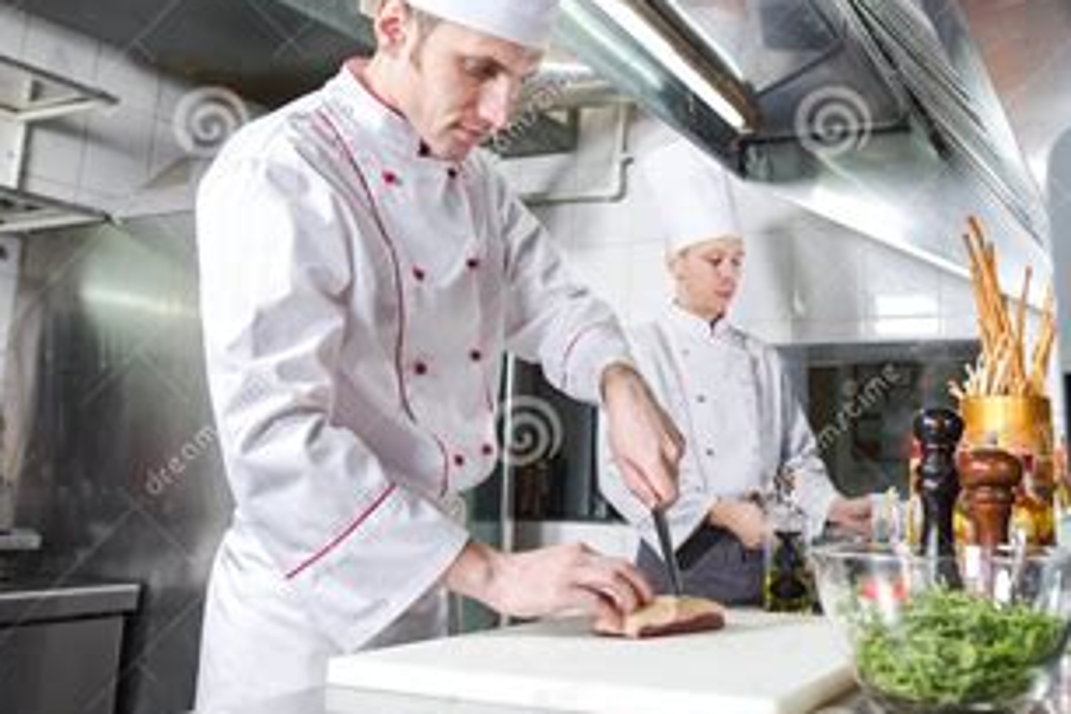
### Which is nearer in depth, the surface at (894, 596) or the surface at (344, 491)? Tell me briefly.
Going with the surface at (894, 596).

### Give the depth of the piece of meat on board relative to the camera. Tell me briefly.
126 cm.

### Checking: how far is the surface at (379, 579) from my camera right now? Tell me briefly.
Estimated at 133 cm.

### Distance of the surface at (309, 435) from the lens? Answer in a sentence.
I'd say 133 cm.

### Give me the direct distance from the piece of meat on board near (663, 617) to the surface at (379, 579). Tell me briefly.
Roughly 30 cm.

